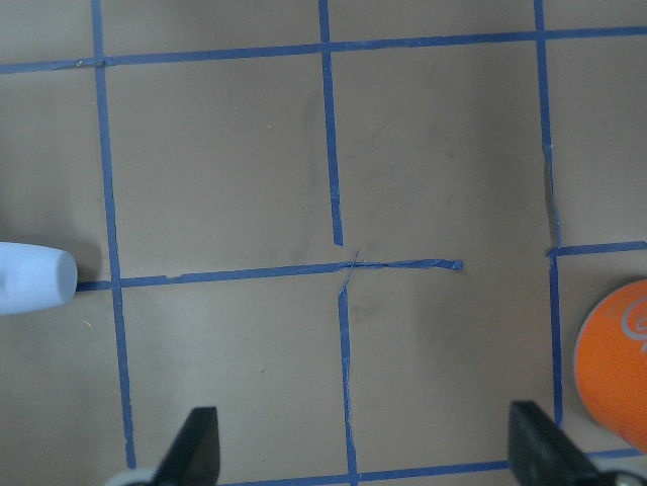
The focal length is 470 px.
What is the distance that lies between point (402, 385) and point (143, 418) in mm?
290

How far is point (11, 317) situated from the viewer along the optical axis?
0.507m

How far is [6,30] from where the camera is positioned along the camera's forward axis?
491 millimetres

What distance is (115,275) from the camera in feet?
1.668

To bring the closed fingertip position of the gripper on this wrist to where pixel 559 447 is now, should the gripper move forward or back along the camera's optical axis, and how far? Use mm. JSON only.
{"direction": "back", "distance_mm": 44}

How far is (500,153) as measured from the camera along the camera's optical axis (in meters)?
0.516

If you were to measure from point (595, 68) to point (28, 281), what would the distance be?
2.055 ft

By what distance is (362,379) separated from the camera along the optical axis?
52.3 centimetres

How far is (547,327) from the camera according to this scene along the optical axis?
0.528 m

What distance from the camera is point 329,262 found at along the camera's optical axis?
0.515m

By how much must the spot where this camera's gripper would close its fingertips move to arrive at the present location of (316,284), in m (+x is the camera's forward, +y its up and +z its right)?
(0.355, 0.014, -0.021)

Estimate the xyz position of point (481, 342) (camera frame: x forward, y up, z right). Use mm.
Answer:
(526, -110, 176)

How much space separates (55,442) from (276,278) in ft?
0.998

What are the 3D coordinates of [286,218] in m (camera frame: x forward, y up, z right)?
(0.511, 0.029, -0.042)

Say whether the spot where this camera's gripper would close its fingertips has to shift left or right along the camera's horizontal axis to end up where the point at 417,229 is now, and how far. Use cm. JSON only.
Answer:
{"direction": "right", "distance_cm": 8.9}

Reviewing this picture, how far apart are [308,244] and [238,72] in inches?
7.82

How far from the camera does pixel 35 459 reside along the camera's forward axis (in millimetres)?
515

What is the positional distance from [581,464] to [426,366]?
426 mm

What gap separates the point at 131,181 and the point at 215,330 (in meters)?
0.184

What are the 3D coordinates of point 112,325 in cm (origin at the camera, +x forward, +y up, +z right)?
(51.1, -8.8, -23.1)

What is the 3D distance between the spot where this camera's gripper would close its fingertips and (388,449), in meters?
0.410

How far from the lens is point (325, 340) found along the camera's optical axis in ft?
1.704
